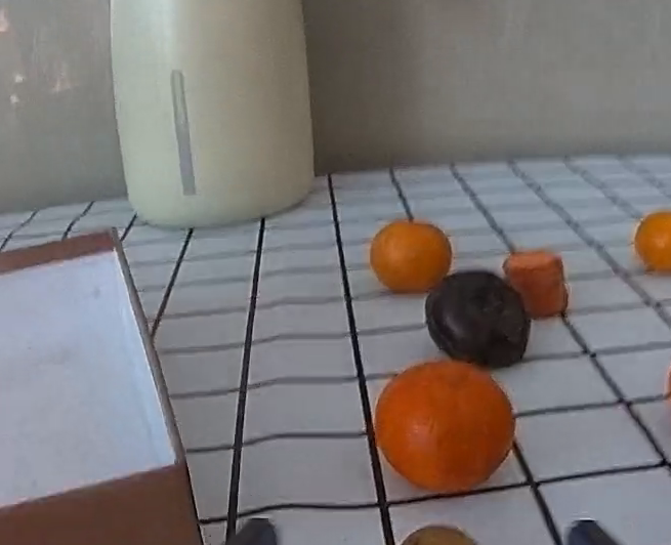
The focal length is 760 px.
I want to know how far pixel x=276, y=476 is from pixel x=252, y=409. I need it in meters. Straight line: 0.045m.
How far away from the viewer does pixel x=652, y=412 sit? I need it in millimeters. Looks like 256mm.
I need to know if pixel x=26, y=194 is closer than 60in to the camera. yes
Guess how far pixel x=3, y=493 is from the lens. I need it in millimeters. Its depth is about 244mm.
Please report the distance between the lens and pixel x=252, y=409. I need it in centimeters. Depth: 28.6cm.
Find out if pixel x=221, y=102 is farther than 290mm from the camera yes
